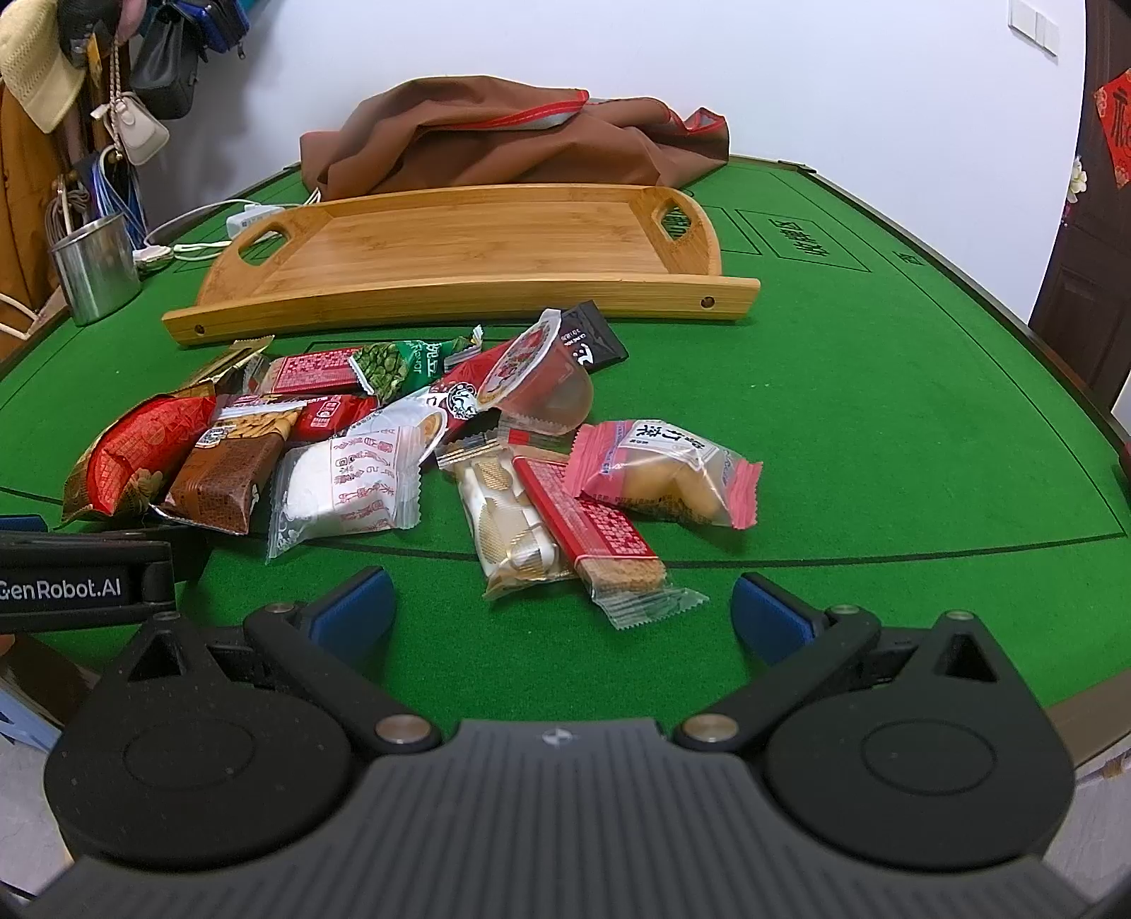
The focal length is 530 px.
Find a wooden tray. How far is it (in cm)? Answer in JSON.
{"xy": [473, 253], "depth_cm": 36.0}
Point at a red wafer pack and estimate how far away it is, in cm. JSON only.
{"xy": [610, 556], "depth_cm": 15.1}
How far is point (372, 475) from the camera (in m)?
0.169
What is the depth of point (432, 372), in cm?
22.2
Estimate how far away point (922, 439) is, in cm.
22.0
